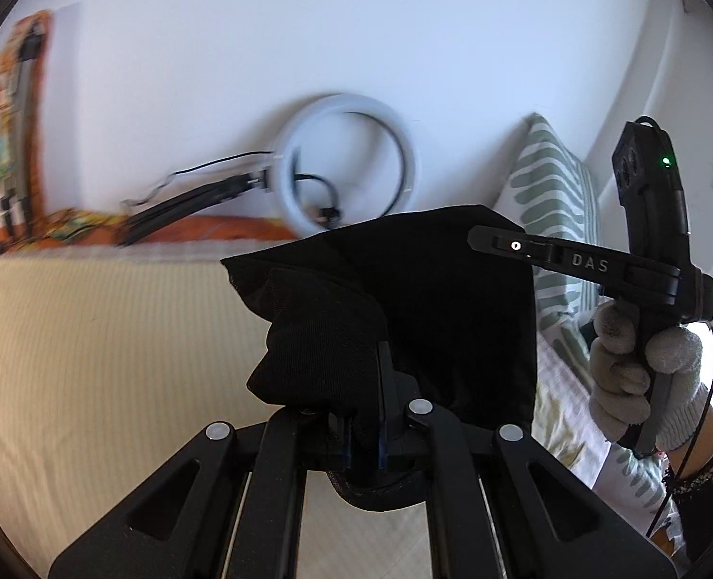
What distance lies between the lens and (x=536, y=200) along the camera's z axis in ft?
1.859

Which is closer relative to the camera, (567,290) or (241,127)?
(241,127)

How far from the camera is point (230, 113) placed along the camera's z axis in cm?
32.3

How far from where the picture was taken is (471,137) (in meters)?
0.522

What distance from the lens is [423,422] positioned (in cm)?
7.4

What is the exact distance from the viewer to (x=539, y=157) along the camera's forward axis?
542 millimetres

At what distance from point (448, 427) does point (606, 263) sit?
0.320 ft

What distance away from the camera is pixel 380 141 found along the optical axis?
45.2 cm

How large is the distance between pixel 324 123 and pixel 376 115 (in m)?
0.082

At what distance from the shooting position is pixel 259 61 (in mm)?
285

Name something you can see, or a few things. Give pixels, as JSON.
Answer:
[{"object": "striped bedspread", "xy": [100, 355]}]

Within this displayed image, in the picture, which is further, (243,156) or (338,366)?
(243,156)

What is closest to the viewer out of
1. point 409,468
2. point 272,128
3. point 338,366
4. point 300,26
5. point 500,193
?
point 409,468

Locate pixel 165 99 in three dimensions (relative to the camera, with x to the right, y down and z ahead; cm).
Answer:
(-25.3, -24.4, 26.3)

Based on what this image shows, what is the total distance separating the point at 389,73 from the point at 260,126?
21.5cm

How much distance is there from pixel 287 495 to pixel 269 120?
0.432 meters

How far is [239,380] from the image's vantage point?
0.821 ft

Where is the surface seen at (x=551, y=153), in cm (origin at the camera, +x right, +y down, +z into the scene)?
(46.2, -31.8, 53.0)
